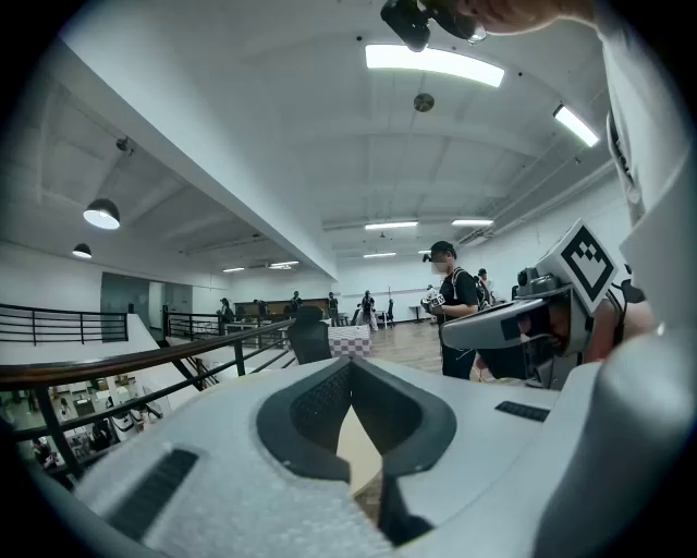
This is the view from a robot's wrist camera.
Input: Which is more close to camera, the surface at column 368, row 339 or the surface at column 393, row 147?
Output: It's the surface at column 368, row 339.
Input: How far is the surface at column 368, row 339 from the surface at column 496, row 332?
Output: approx 2.01 metres
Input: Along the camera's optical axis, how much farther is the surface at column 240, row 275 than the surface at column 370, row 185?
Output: Depth difference is 2.75 metres.
